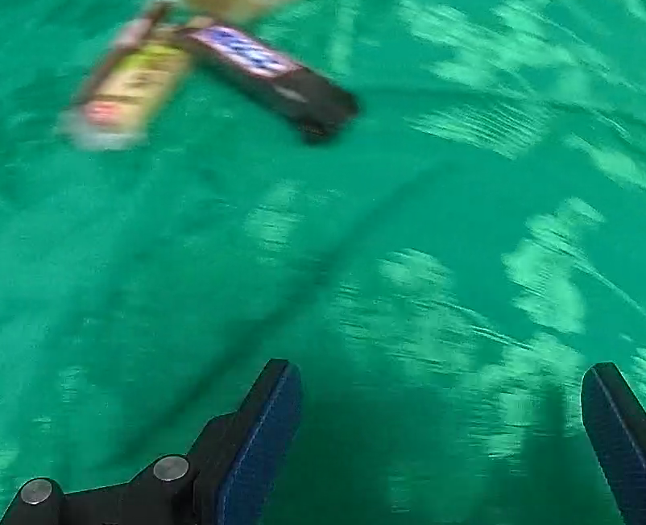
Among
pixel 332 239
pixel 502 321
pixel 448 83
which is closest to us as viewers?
pixel 502 321

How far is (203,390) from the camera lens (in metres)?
0.139

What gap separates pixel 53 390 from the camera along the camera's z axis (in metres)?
0.143

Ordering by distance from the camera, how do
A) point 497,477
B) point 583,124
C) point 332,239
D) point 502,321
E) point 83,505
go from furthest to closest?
point 583,124, point 332,239, point 502,321, point 497,477, point 83,505

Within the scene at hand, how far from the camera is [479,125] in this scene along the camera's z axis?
19.1 cm

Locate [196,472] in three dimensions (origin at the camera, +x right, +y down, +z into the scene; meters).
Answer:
(-0.023, 0.035, 0.078)

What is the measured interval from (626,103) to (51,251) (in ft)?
0.856

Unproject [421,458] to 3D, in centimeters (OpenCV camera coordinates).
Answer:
(2.4, 5.2, 12.2)

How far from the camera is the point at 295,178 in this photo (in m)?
0.183

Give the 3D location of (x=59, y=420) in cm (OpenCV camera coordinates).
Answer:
(-8.6, 4.9, 13.7)

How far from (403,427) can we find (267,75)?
145mm

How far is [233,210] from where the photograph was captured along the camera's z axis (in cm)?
17.7

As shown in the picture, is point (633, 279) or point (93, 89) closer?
point (633, 279)

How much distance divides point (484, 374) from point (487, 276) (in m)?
0.034

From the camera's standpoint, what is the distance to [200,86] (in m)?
0.226

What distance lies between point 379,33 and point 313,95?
0.254ft

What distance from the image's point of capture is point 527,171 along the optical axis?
174mm

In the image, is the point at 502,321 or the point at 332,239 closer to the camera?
the point at 502,321

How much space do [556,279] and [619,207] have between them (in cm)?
4.5

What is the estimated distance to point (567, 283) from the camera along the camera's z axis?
145 millimetres

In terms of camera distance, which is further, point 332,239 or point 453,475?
point 332,239

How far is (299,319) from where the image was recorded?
0.149 meters

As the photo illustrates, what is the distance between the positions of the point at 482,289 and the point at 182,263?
0.327 feet
